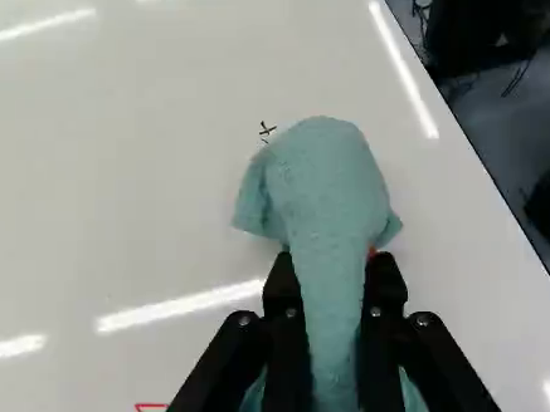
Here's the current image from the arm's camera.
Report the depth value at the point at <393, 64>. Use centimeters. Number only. 30.9
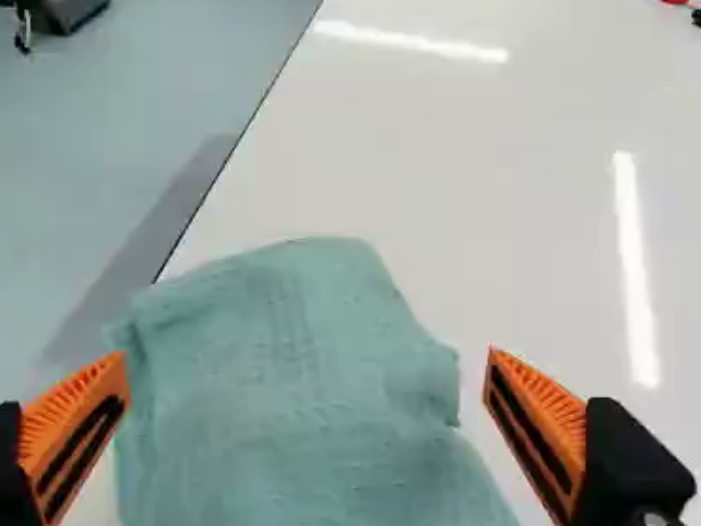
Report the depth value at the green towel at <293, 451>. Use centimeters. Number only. 15.9
